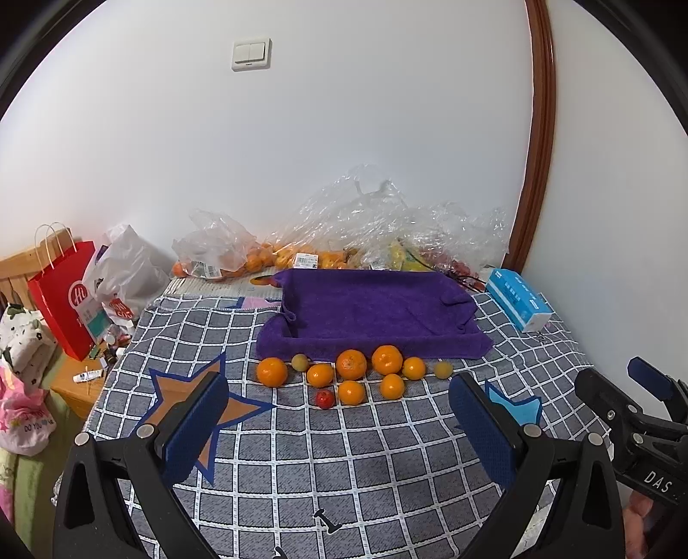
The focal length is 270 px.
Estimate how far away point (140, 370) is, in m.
0.30
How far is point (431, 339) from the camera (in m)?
0.38
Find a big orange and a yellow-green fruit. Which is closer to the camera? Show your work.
Big orange: at (271, 371), depth ≈ 32.4 cm
Yellow-green fruit: at (443, 369), depth ≈ 35.7 cm
Comparison: 32.4 < 35.7
Closer: big orange
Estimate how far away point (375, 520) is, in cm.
19.4
